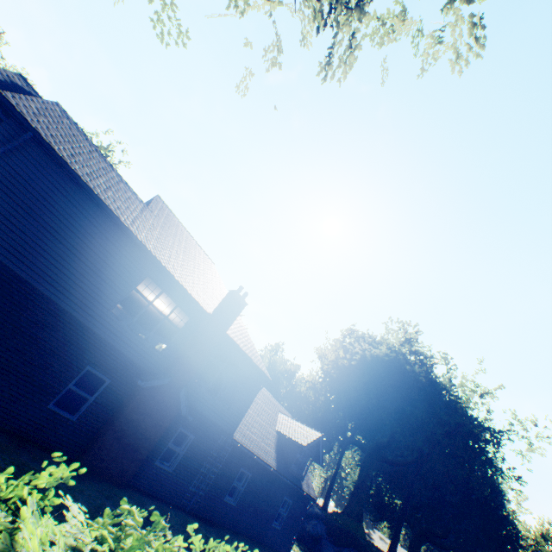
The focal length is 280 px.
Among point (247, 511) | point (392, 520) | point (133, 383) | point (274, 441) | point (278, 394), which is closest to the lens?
point (133, 383)

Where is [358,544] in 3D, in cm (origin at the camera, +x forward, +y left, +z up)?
(2614, -780, -2545)

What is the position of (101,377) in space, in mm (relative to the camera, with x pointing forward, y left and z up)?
(10164, 6432, -3732)

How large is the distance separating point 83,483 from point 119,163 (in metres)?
31.8

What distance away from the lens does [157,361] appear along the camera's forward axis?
38.1 feet

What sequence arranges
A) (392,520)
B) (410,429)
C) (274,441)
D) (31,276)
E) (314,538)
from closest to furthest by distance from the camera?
(31,276) < (274,441) < (314,538) < (410,429) < (392,520)

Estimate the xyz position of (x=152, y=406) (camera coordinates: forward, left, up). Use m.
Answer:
(10.91, 4.89, -5.17)

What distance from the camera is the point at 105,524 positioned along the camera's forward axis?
247 cm

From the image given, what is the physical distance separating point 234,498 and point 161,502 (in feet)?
16.1

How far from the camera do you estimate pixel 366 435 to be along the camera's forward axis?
50875 millimetres

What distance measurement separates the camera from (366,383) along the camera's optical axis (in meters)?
40.8

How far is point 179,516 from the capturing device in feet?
37.1

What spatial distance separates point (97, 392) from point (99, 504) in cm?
341

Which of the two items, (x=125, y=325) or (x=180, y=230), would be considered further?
(x=180, y=230)

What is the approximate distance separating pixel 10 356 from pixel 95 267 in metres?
3.54

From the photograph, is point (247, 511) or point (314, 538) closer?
point (247, 511)

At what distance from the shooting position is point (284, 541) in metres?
17.5

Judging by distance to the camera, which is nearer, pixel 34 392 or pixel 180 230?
pixel 34 392

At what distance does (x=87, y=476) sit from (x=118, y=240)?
319 inches

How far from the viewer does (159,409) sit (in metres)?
11.1

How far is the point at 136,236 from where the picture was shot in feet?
35.2

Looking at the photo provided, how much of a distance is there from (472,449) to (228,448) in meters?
31.4

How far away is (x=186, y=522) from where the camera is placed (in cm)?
1125
